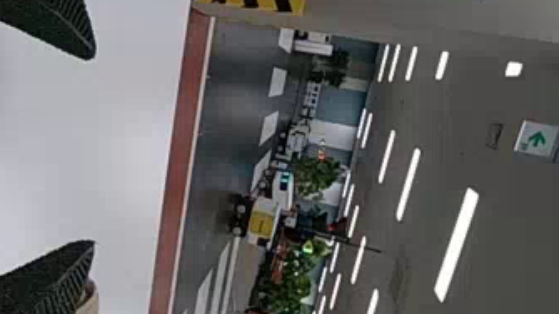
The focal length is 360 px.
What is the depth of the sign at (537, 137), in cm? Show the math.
True size ≈ 21.1 cm
Edges: (534, 153), (540, 124)
Apparent size = √((540 - 534)² + (153 - 124)²) = 30 px
Distance from the camera = focal length × true size / apparent size = 360 × 21.1 / 30 = 253.2 cm
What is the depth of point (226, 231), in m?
5.52
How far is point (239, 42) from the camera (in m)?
4.00
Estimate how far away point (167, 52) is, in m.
0.48
